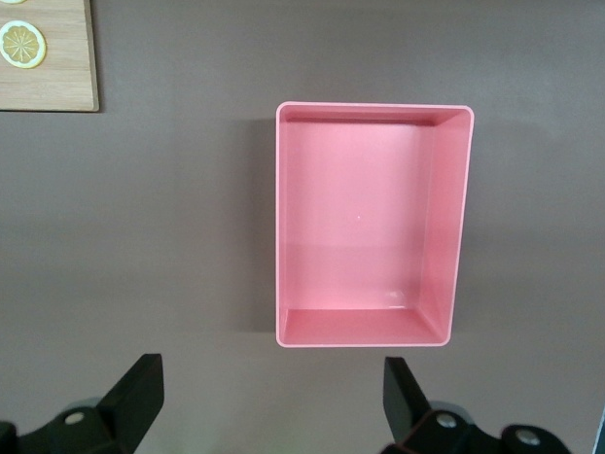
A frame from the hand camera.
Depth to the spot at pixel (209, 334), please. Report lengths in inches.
24.1
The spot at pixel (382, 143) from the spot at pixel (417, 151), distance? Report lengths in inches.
2.1
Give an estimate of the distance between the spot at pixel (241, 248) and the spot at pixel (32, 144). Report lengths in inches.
13.3
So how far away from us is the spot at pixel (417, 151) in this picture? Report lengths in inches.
22.1
